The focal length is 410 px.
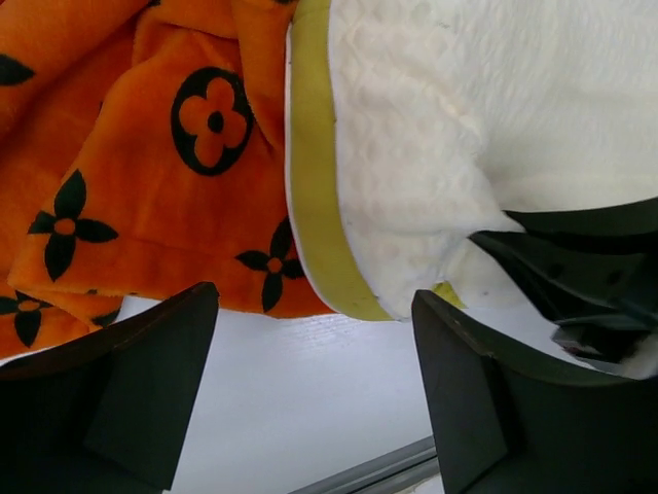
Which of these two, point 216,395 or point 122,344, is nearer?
point 122,344

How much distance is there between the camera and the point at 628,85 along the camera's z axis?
27.5cm

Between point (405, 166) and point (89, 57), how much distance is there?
0.181m

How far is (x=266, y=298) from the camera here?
0.279 metres

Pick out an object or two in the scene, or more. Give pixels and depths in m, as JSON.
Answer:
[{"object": "pillowcase", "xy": [155, 154], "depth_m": 0.226}]

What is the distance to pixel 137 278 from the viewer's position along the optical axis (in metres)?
0.237

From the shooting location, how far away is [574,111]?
0.850 ft

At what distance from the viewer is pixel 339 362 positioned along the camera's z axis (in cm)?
33.2

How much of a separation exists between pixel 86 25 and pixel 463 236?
0.724 ft

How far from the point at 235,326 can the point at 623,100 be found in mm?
313

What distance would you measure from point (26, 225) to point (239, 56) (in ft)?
0.494

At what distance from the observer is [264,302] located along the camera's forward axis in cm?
27.9

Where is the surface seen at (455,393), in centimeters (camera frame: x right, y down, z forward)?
(3.1, 3.5, 9.8)

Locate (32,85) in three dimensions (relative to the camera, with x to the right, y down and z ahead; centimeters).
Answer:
(-14.8, -8.2, 19.9)

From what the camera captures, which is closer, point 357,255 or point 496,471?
point 496,471

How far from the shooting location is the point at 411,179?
188 mm

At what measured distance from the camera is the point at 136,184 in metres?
0.225

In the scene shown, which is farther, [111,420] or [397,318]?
[397,318]
